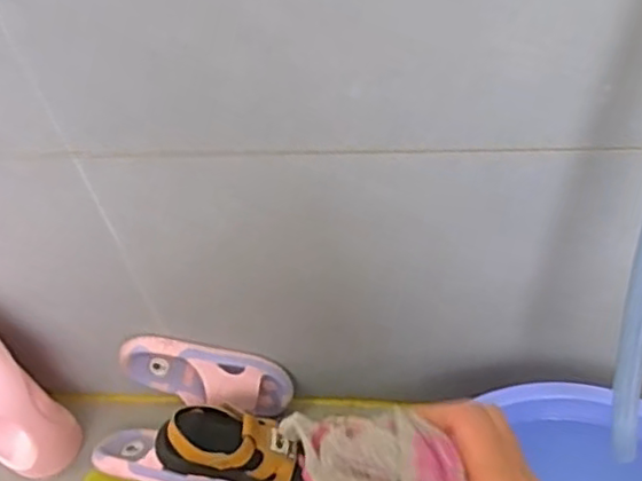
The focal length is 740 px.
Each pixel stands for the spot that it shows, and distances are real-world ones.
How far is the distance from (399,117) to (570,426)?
0.384 metres

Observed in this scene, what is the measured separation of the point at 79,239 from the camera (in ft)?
2.323

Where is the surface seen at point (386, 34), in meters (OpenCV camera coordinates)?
(0.045, -0.134, 0.501)

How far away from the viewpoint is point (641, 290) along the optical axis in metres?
0.472

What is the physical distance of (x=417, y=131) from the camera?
562mm

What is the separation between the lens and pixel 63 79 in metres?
0.572

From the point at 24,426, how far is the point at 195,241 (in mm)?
292

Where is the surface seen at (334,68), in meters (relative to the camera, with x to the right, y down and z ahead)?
(0.011, -0.117, 0.525)

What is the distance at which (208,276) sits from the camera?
2.389ft

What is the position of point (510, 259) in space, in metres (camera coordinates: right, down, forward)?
(0.173, 0.018, 0.656)

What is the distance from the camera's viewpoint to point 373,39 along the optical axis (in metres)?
0.505

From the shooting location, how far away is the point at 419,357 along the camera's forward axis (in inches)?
30.94

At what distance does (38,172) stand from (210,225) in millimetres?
145

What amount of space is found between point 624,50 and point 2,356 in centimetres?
63.0

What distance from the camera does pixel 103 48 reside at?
1.802ft

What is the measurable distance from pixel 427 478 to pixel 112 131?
439 millimetres

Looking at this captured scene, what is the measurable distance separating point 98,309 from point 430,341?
34.6 cm

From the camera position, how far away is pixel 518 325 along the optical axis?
726mm
